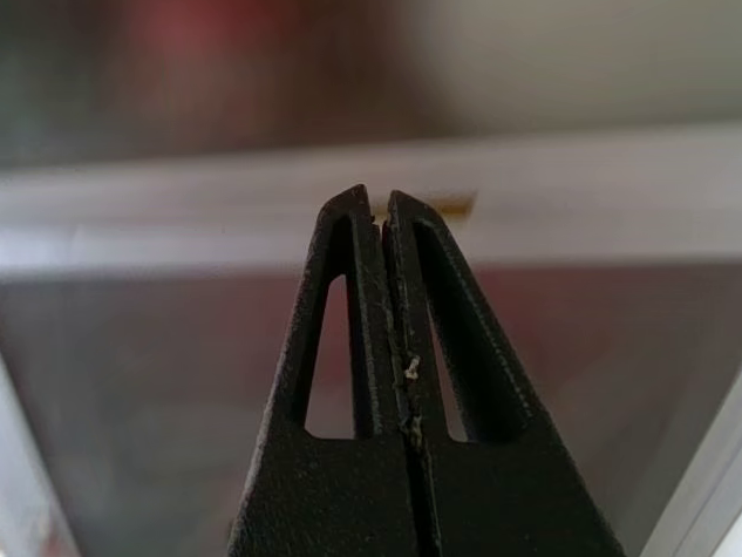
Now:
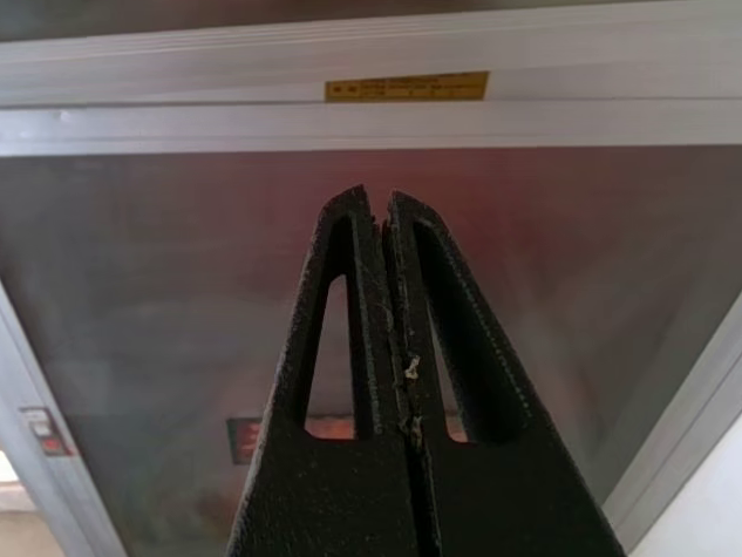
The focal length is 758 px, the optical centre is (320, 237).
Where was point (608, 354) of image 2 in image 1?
[605, 455]
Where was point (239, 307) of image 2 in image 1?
[242, 411]
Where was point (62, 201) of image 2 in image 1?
[74, 310]
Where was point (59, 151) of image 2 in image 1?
[72, 265]
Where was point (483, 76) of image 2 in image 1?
[471, 196]
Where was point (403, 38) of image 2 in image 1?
[395, 161]
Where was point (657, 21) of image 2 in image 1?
[629, 145]
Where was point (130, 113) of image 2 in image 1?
[141, 229]
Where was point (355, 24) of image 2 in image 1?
[351, 149]
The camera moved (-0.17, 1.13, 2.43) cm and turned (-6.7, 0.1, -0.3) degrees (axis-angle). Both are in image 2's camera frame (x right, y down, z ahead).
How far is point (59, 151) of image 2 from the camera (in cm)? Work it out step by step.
Same point in image 1: (72, 265)
Lens distortion: small
Corrected for the turn = (72, 265) rotated by (6.7, -0.1, 0.3) degrees = (70, 175)
Shift in y = 175 - 151 = 24 px
Pixels from centre = 175 - 237 = -62 px
Depth = (focal length × move down - pixels from centre × move ahead) / shift = (758 × 1.13 - (-62) × 2.43) / 24 = (856.54 - (-150.66)) / 24 = 1007.2 / 24 = 42.0 cm
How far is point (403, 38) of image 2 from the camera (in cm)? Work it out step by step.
Same point in image 1: (395, 161)
Lens distortion: small
Corrected for the turn = (395, 161) rotated by (6.7, -0.1, 0.3) degrees = (396, 70)
Shift in y = 70 - 38 = 32 px
Pixels from centre = 70 - 237 = -167 px
Depth = (focal length × move down - pixels from centre × move ahead) / shift = (758 × 1.13 - (-167) × 2.43) / 32 = (856.54 - (-405.81)) / 32 = 1262.35 / 32 = 39.4 cm
